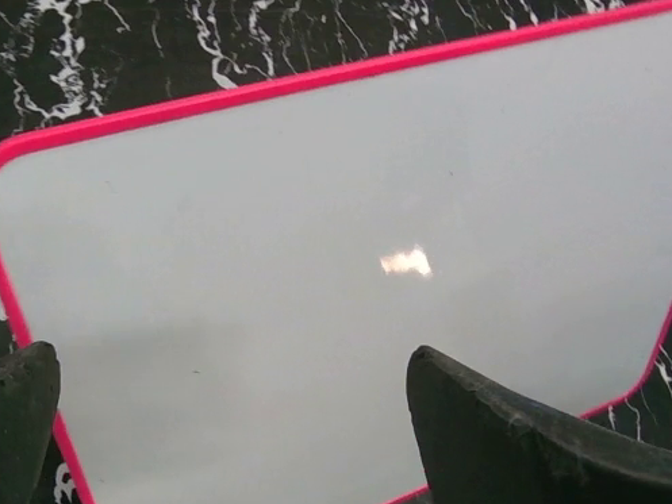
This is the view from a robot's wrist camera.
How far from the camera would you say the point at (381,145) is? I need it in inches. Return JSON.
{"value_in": 9.4}
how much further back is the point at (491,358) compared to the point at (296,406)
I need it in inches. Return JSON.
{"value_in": 2.9}
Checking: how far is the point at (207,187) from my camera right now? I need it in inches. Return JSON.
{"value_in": 8.1}
